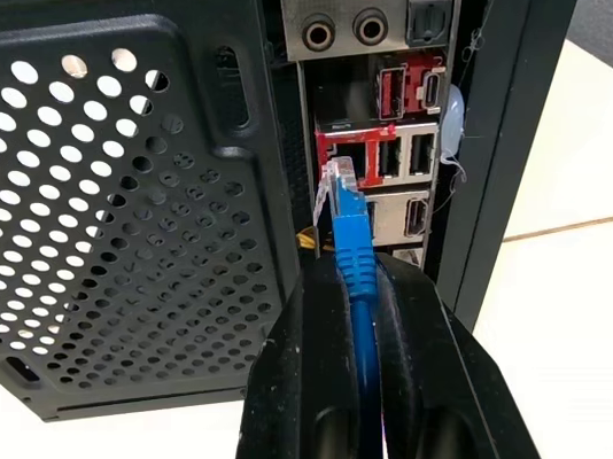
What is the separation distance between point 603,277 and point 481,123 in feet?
0.55

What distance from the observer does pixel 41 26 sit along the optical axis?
0.09 metres

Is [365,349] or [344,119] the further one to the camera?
[344,119]

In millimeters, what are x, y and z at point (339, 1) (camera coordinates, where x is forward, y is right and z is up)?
(101, 7, 51)

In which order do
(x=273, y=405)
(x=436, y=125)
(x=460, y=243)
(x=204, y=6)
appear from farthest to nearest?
(x=460, y=243) → (x=436, y=125) → (x=204, y=6) → (x=273, y=405)

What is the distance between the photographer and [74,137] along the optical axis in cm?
11.2

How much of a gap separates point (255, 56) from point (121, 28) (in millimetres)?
29

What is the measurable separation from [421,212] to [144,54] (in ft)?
0.30

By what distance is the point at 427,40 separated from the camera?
10.6 centimetres

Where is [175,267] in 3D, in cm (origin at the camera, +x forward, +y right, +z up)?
(14.6, -4.2, -1.2)

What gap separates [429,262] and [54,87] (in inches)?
4.89

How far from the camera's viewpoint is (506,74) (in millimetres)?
114

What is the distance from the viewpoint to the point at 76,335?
0.17m

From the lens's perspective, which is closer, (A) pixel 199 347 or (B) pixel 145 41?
(B) pixel 145 41

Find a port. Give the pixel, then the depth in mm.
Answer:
(348,156), 127 mm

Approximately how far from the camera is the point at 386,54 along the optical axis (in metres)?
0.11

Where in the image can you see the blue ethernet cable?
(355, 297)

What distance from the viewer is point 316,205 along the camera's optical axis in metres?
0.14

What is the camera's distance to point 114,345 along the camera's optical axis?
17.3cm
